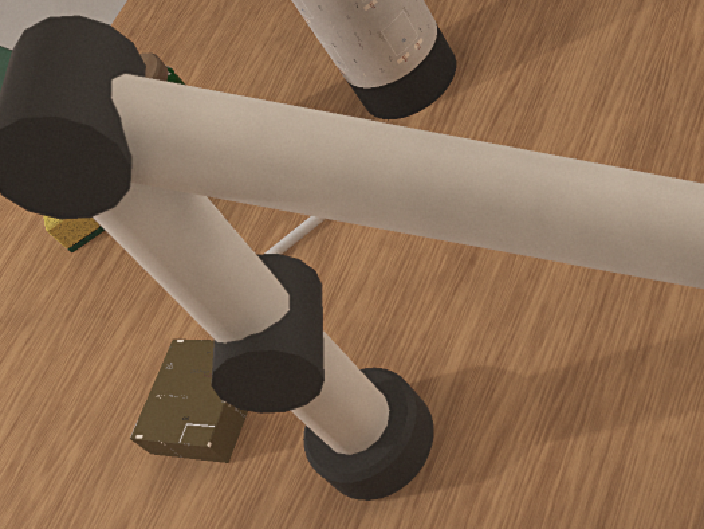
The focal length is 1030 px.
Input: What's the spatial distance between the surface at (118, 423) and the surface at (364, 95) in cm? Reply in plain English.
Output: The Euclidean distance from the surface at (118, 423) to the surface at (364, 95) measures 32.9 cm.
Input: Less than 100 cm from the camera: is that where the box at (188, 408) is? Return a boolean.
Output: true
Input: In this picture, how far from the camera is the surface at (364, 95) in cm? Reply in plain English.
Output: Looking through the camera, the surface at (364, 95) is about 85.2 cm away.
